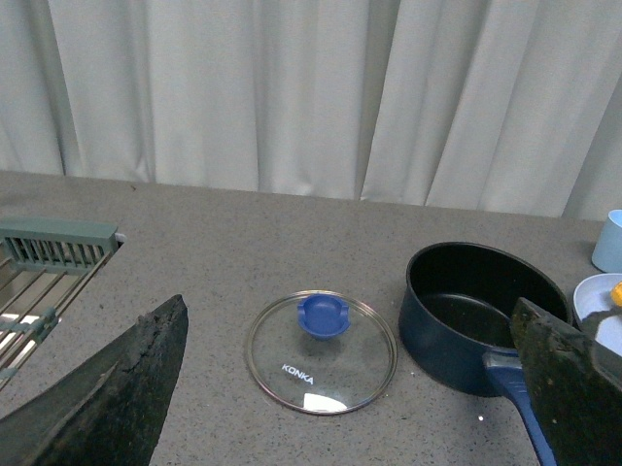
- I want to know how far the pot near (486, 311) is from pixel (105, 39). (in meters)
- 0.705 m.
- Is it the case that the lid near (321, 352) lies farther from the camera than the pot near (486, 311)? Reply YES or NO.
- NO.
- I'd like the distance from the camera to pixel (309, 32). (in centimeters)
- 59.6 cm.
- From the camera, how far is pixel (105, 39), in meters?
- 0.617 m.
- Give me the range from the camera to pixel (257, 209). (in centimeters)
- 69.6 cm.
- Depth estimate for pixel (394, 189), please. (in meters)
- 0.727 m.
